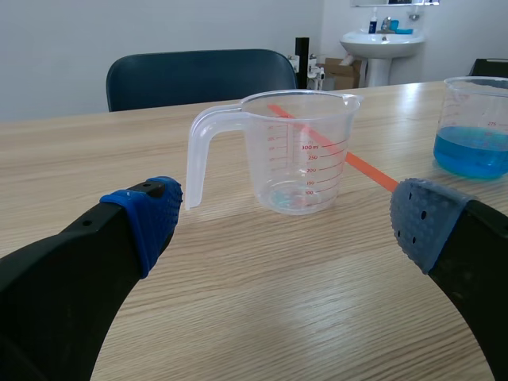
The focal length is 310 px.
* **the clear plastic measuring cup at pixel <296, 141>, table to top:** 9 centimetres.
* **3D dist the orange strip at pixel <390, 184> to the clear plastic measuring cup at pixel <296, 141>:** 14 centimetres.
